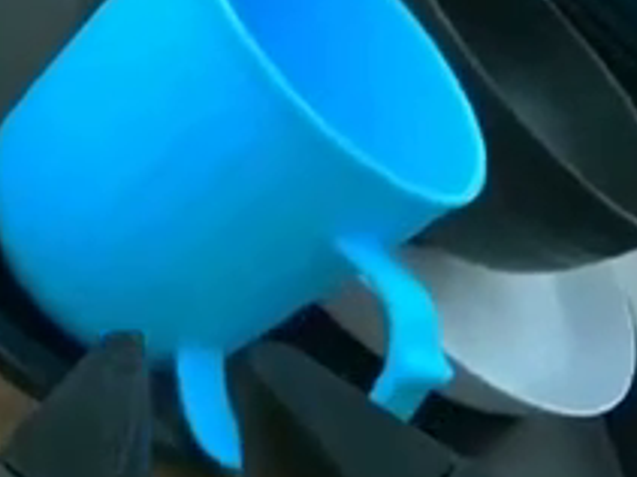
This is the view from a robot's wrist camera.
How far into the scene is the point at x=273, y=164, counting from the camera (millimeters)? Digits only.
188
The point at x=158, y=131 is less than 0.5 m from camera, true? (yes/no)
yes
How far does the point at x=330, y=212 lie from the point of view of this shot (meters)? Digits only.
0.194
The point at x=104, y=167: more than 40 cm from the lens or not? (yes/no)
no
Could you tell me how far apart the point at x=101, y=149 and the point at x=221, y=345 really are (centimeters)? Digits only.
5.2
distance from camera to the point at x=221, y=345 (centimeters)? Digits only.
21.8
